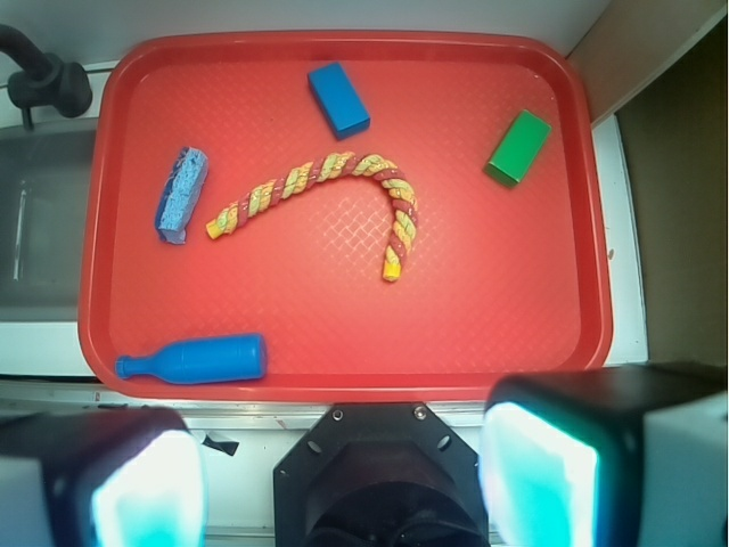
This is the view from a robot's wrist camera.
Q: Give the 3D distance separating the surface at (471,422) and the tray at (343,365). Give it in centimetres.
A: about 10.5 cm
Q: Estimate depth: the tray at (343,365). Give it in centimetres.
A: about 28.1 cm
Q: Is the separation between the surface at (120,106) and the camera under 73 cm? Return a boolean.
A: true
Q: How far are the surface at (411,360) and the surface at (212,177) from each other? Give it in centimetres.
A: about 21.1 cm
